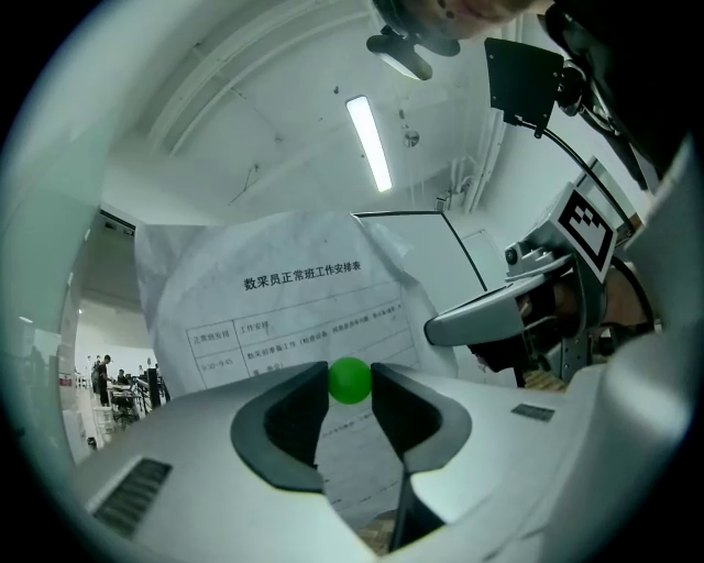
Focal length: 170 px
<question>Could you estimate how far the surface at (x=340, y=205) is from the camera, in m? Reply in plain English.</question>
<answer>That's 3.12 m.</answer>
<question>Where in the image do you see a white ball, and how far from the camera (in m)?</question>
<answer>I'd need a view that shows the white ball, and this one doesn't.</answer>
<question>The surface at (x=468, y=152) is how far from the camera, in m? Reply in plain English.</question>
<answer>Depth: 2.06 m.</answer>
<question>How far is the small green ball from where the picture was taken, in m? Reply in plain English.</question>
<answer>Depth: 0.10 m.</answer>
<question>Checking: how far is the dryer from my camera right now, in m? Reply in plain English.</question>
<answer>I can't find the dryer in this picture.</answer>
